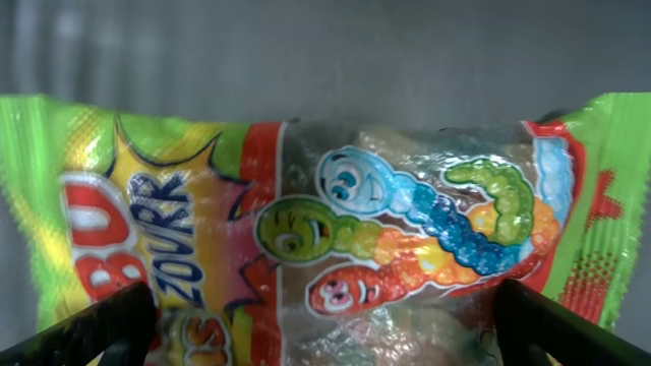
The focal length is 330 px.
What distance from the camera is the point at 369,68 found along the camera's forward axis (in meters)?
0.097

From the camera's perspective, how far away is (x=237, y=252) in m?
0.084

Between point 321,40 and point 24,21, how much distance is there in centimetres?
8.6

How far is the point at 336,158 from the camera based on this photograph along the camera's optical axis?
81 mm

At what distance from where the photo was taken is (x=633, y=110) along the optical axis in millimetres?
94

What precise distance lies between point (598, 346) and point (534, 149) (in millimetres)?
48

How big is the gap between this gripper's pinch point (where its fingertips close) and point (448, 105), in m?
0.069

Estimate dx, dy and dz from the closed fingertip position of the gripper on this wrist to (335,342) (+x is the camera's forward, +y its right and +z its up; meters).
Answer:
(-0.009, 0.003, -0.008)

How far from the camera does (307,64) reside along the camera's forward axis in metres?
0.097

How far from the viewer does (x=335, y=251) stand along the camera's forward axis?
0.268 feet

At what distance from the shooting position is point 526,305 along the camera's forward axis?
3.13 inches

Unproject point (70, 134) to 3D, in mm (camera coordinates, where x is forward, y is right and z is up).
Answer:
(88, -69, 13)

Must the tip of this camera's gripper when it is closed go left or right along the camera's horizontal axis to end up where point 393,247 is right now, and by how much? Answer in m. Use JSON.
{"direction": "right", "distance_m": 0.017}

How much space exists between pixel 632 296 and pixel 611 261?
19 millimetres

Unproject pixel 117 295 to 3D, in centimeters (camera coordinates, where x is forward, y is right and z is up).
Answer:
(8.1, -5.2, -2.8)

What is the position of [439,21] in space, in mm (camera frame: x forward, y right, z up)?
(95, 33, 47)

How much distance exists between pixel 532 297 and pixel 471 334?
0.020 m

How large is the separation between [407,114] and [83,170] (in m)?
0.091

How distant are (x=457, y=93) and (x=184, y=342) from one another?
0.344ft

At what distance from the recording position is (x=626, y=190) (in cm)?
9.7

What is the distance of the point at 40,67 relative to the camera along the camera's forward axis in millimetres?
96
